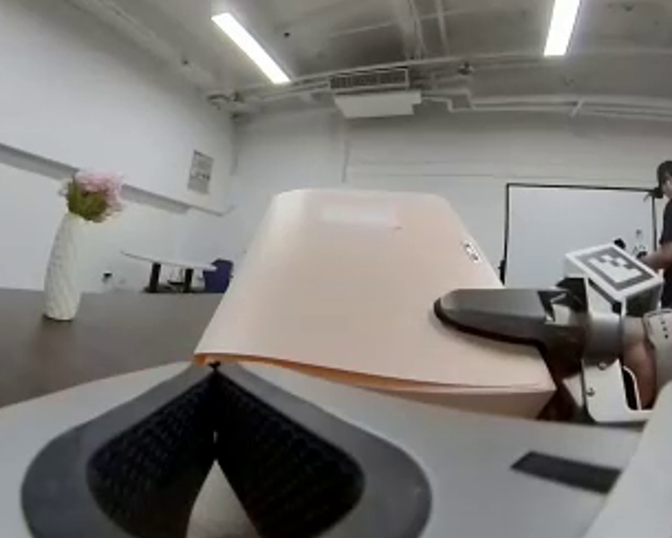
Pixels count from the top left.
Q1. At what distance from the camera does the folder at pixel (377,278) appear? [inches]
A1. 12.4 inches

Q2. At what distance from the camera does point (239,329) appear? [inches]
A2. 9.4 inches

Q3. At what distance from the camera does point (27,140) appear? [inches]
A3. 76.4 inches

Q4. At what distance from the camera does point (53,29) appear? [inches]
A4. 71.2 inches

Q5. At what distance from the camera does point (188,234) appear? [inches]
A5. 169.8 inches

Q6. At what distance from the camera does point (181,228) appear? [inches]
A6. 163.9 inches

